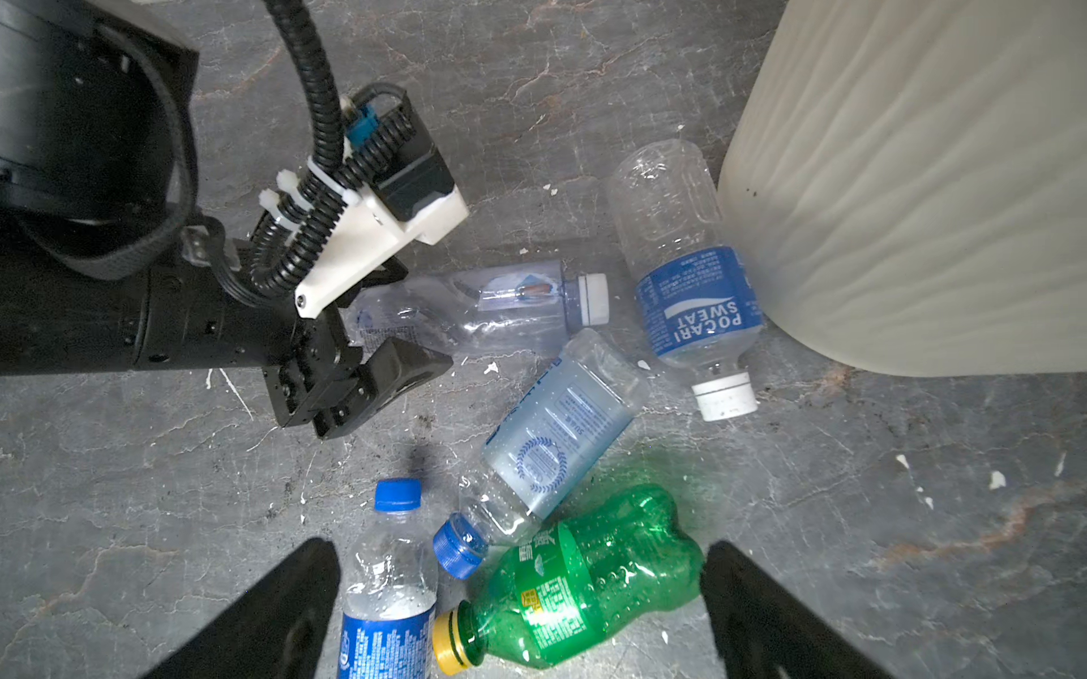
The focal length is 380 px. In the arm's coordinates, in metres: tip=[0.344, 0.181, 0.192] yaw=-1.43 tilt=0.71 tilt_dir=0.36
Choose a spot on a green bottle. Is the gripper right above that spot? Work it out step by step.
Green bottle: pixel (587, 581)
Spot straight below the gripper: (557, 486)
Error right in the image ≈ 0.015 m
Error up in the image ≈ -0.046 m
Image right, in the arm's axes = (cos(yaw), sin(yaw)) = (cos(-1.43), sin(-1.43)) = (0.140, -0.990)
Image up, in the arm's axes = (-sin(yaw), cos(yaw)) = (0.990, 0.140)
Move = error right * image right + error up * image up = 0.015 * (0.140, -0.990) + (-0.046) * (0.990, 0.140) = (-0.043, -0.021) m
New position = tip + move = (0.344, 0.181) + (-0.043, -0.021) = (0.301, 0.160) m
Distance to move = sqrt((-0.043)^2 + (-0.021)^2) = 0.048 m
Lined up (within 0.02 m)? 0.048 >= 0.02, so no
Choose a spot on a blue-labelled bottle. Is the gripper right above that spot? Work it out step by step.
Blue-labelled bottle: pixel (388, 587)
Spot straight below the gripper: (557, 486)
Error right in the image ≈ -0.105 m
Error up in the image ≈ -0.058 m
Image right, in the arm's axes = (cos(yaw), sin(yaw)) = (cos(-1.43), sin(-1.43)) = (0.140, -0.990)
Image up, in the arm's axes = (-sin(yaw), cos(yaw)) = (0.990, 0.140)
Move = error right * image right + error up * image up = -0.105 * (0.140, -0.990) + (-0.058) * (0.990, 0.140) = (-0.072, 0.096) m
New position = tip + move = (0.344, 0.181) + (-0.072, 0.096) = (0.272, 0.277) m
Distance to move = sqrt((-0.072)^2 + 0.096^2) = 0.120 m
Lined up (within 0.02 m)? 0.120 >= 0.02, so no
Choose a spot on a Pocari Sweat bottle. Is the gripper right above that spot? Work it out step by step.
Pocari Sweat bottle: pixel (688, 276)
Spot straight below the gripper: (557, 486)
Error right in the image ≈ 0.078 m
Error up in the image ≈ 0.107 m
Image right, in the arm's axes = (cos(yaw), sin(yaw)) = (cos(-1.43), sin(-1.43)) = (0.140, -0.990)
Image up, in the arm's axes = (-sin(yaw), cos(yaw)) = (0.990, 0.140)
Move = error right * image right + error up * image up = 0.078 * (0.140, -0.990) + 0.107 * (0.990, 0.140) = (0.117, -0.062) m
New position = tip + move = (0.344, 0.181) + (0.117, -0.062) = (0.461, 0.119) m
Distance to move = sqrt(0.117^2 + (-0.062)^2) = 0.132 m
Lined up (within 0.02 m)? 0.132 >= 0.02, so no
